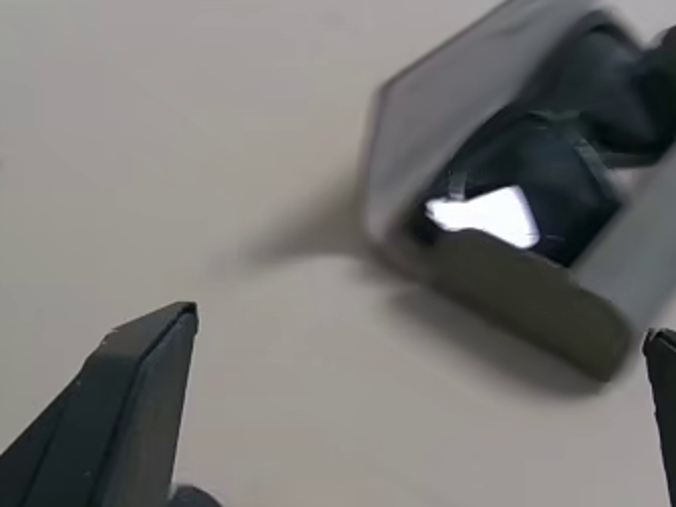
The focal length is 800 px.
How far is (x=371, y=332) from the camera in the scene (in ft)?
0.714

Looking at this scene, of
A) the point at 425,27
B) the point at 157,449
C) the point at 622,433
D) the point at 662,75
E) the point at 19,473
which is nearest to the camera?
the point at 19,473

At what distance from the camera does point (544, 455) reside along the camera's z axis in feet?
0.626

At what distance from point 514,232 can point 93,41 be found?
0.654ft

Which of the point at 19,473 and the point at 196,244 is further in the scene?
the point at 196,244

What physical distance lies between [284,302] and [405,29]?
0.167 meters

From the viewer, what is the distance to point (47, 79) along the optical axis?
0.306m

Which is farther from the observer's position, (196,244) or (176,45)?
(176,45)

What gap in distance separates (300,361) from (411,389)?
0.030 m

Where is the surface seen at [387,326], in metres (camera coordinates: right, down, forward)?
(0.014, 0.021, 0.220)

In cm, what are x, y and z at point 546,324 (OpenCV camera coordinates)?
(5.4, 1.9, 20.5)

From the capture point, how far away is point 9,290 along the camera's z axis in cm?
22.4

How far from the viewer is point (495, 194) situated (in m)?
0.229

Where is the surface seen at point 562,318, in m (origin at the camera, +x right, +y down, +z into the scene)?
(0.057, 0.017, 0.201)

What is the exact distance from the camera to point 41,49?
322 mm

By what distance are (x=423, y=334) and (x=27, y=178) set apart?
140mm

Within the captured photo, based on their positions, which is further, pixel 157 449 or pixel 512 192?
pixel 512 192

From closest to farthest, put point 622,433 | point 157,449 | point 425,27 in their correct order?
point 157,449 → point 622,433 → point 425,27

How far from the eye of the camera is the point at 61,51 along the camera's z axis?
1.054ft

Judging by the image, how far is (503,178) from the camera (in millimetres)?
232

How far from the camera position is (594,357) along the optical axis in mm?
201

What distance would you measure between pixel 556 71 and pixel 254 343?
0.464ft

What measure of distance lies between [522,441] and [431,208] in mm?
69
